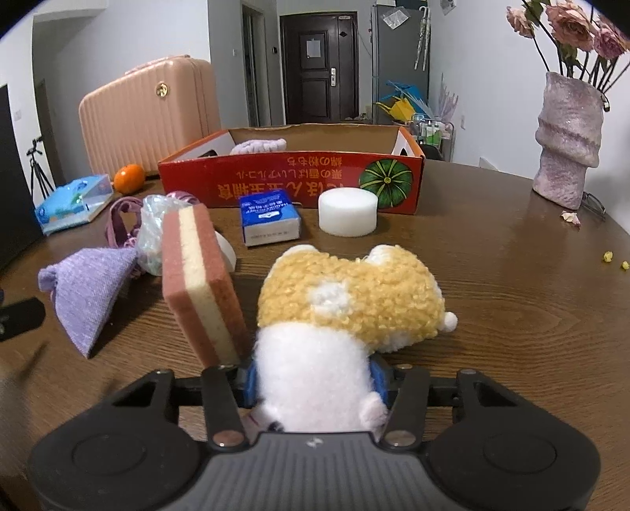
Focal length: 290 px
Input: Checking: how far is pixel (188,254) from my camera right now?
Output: 0.143 m
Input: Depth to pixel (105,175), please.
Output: 0.412 m
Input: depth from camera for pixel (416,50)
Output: 2.016 m
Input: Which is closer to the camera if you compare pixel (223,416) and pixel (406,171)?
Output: pixel (223,416)
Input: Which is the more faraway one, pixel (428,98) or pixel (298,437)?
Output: pixel (428,98)
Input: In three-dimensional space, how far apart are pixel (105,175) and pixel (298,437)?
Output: 0.575 m
